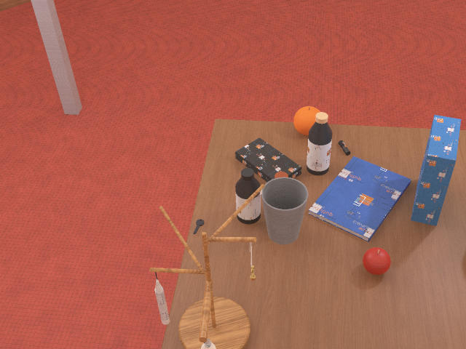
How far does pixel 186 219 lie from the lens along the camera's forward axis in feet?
7.939

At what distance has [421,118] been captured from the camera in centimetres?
284.1

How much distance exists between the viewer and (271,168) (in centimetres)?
151.1

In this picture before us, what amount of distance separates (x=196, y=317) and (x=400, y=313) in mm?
425

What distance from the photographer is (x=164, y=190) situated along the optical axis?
254.7 centimetres

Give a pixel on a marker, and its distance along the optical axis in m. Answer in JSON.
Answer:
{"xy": [162, 303], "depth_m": 1.080}

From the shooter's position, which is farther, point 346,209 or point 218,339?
point 346,209

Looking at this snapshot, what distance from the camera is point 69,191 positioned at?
8.422 feet

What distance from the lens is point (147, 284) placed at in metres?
2.186

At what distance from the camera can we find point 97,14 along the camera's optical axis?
3749mm

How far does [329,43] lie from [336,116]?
0.693 m

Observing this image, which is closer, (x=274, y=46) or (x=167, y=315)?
(x=167, y=315)

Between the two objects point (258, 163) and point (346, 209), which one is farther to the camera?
point (258, 163)

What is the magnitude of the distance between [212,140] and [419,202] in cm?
59.0

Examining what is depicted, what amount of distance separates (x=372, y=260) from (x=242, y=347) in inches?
13.19

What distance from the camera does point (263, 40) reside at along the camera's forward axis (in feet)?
11.266

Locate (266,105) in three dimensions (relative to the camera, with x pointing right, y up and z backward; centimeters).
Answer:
(17.2, 35.4, -297.2)

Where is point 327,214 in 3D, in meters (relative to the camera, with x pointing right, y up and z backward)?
(0.227, -0.097, -1.403)
